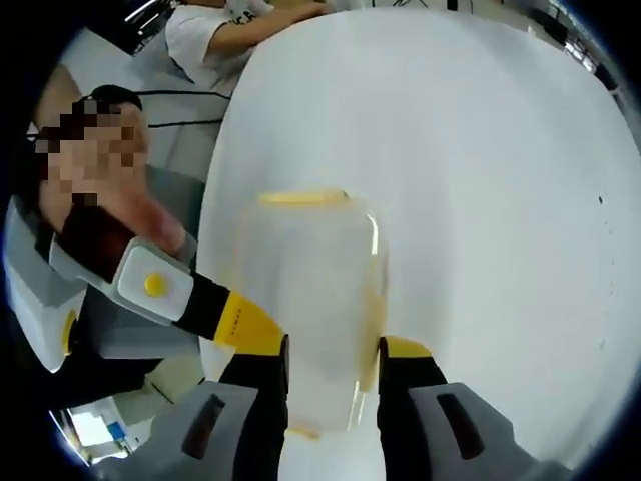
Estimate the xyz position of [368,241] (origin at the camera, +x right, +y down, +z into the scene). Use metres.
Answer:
(0.037, -0.003, 0.193)

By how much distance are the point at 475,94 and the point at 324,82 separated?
208 millimetres

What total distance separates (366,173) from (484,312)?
0.178 metres

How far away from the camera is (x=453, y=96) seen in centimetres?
18.1

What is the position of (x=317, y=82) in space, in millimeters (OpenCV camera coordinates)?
(-14, -230, 239)

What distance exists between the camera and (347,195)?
20.4 centimetres

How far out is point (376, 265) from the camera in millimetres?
187

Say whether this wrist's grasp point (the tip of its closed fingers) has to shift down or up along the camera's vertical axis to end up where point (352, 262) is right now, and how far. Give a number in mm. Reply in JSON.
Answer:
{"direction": "up", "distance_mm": 39}

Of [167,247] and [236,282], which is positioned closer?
[167,247]

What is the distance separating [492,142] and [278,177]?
0.824ft

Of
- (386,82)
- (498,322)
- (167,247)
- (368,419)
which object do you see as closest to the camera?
(167,247)

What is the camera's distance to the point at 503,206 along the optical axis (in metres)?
0.155

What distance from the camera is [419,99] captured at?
0.194 metres

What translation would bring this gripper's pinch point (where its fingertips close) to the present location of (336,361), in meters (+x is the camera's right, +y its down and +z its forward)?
(-0.004, 0.059, 0.058)

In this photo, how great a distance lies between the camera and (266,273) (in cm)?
22.0

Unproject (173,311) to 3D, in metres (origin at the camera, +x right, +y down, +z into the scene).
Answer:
(-0.060, 0.026, 0.064)

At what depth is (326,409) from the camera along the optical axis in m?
0.180

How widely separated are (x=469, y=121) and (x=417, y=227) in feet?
0.490

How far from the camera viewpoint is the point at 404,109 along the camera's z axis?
19.7cm

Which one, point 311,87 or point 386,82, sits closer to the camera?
point 386,82

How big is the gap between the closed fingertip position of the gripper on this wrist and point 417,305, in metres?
0.081

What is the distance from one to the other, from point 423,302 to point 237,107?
38.7cm

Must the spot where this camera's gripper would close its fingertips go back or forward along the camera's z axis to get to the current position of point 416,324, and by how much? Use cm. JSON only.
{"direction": "forward", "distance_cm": 4.2}

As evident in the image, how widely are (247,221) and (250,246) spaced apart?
0.097 ft

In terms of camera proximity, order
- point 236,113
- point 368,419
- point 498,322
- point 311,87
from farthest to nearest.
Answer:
point 236,113 → point 311,87 → point 368,419 → point 498,322

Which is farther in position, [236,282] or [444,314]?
[236,282]

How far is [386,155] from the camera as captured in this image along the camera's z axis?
0.197 m
